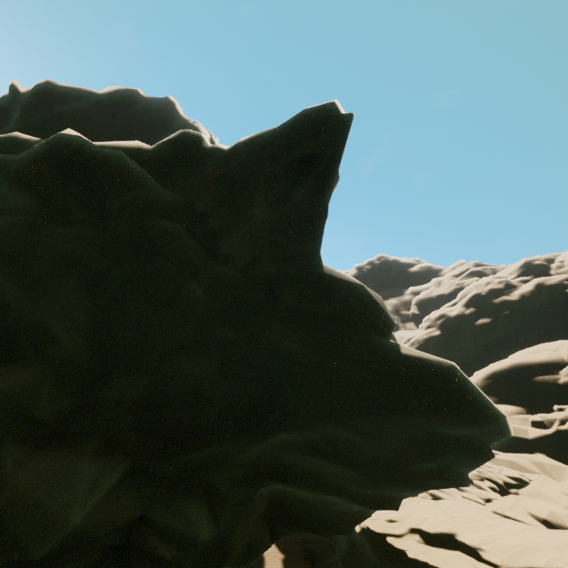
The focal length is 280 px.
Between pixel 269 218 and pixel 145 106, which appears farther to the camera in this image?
pixel 145 106

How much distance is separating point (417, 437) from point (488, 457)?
3.28 ft

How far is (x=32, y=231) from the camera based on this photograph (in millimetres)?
3465

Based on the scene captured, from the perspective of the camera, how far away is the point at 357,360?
377 centimetres

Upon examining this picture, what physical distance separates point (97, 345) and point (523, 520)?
19419mm

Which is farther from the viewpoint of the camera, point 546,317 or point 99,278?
point 546,317

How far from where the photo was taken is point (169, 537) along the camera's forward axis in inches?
123

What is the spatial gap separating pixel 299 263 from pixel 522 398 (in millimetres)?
26687

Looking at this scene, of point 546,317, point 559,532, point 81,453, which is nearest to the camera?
point 81,453

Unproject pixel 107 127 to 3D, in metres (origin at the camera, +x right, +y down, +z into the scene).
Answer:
(-19.76, -17.57, 31.86)

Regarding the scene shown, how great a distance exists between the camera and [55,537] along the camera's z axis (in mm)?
2365

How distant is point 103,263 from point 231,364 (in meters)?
2.03

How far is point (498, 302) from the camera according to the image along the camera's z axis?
40.7 m

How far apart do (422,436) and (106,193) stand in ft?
17.7

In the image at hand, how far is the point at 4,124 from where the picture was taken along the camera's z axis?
118 feet

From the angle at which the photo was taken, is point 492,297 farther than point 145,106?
Yes

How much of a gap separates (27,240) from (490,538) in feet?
53.1

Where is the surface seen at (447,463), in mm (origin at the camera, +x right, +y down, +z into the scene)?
(2176, 2388, 3773)

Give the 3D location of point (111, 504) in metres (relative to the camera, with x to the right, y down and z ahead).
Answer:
(-1.75, 2.23, 2.87)

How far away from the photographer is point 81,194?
391 centimetres

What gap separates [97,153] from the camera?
3916mm

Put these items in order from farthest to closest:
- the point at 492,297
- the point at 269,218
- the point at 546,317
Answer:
the point at 492,297
the point at 546,317
the point at 269,218

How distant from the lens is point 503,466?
18.3 m
